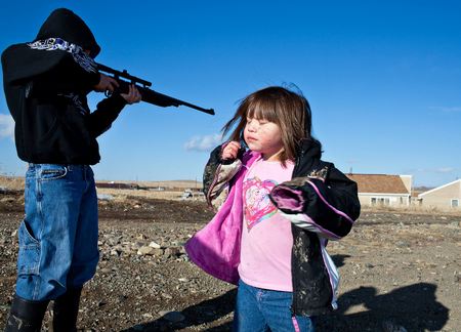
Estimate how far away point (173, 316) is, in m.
3.922
